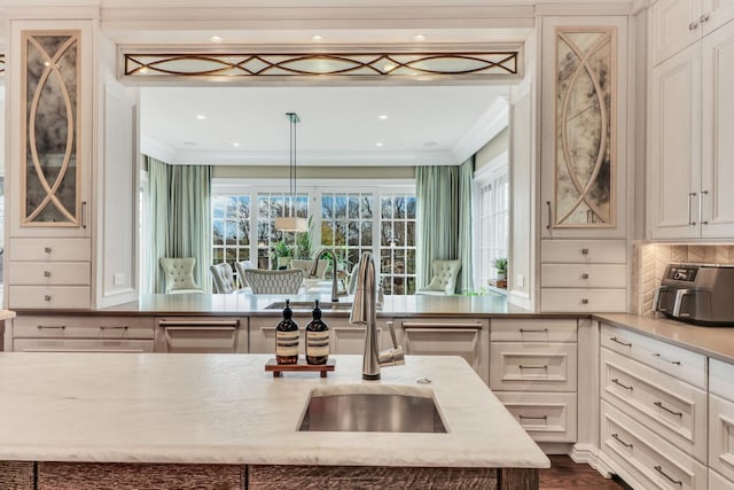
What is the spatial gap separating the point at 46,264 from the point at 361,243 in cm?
475

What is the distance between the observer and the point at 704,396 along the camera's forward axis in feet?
5.73

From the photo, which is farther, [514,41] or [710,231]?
[514,41]

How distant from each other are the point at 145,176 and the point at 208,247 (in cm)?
135

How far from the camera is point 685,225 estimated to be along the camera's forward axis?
2230 mm

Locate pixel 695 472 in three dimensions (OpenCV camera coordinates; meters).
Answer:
(1.26, 0.87, 1.79)

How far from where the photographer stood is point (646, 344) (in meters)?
2.14

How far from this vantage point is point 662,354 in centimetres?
201

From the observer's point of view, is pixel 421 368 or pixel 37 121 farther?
pixel 37 121

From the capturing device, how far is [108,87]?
113 inches

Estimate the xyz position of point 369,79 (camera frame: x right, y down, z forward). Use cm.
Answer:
(2, -103, 291)

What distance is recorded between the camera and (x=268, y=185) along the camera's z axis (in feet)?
23.2

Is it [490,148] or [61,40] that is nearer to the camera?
[61,40]

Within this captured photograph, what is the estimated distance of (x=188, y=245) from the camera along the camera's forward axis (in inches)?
274

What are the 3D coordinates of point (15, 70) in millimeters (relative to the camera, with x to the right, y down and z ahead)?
(-2084, -1034, 2768)

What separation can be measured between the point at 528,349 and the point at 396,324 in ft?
2.47

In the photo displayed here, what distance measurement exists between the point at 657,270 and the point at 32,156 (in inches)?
145

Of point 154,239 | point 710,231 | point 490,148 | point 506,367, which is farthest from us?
point 154,239

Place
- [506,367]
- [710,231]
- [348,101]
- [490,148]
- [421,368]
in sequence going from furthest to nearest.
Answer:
1. [490,148]
2. [348,101]
3. [506,367]
4. [710,231]
5. [421,368]

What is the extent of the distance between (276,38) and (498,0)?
1.33 metres

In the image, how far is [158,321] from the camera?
2.65 metres

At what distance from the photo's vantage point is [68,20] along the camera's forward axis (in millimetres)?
2756

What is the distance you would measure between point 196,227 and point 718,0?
6447mm
